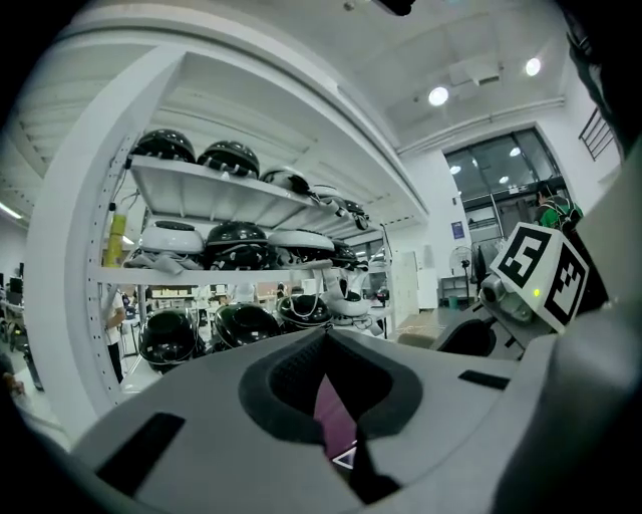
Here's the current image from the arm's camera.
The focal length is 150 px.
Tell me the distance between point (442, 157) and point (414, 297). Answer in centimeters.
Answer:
423.5 cm.
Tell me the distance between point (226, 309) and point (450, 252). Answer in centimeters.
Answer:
465.4 cm.
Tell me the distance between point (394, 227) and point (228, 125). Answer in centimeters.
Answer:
442.0 cm.
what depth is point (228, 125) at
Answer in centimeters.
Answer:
108.5 cm.
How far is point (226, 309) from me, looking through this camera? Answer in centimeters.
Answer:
72.7 cm.
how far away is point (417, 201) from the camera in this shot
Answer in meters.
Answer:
3.030 m.
